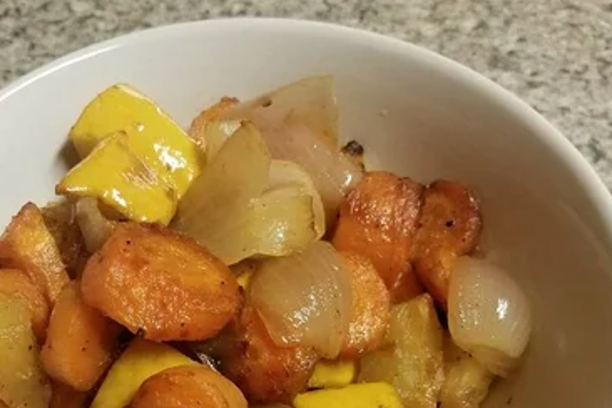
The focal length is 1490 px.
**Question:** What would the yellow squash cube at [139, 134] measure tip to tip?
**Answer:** About 2.8 centimetres.

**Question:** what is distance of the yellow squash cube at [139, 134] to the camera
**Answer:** About 32.5 centimetres.

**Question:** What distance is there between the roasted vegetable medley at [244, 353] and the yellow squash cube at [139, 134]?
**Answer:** About 6.1 centimetres.

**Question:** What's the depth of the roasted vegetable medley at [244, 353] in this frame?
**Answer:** About 29.4 centimetres.

